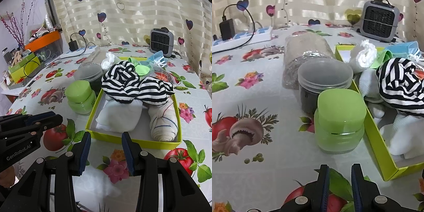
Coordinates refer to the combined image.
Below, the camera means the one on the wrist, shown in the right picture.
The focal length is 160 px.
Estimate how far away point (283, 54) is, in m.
0.336
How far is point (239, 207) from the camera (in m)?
0.131
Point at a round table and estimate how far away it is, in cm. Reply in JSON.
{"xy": [240, 159], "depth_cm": 16.6}
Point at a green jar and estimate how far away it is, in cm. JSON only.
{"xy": [339, 123], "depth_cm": 14.2}
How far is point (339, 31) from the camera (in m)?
0.490
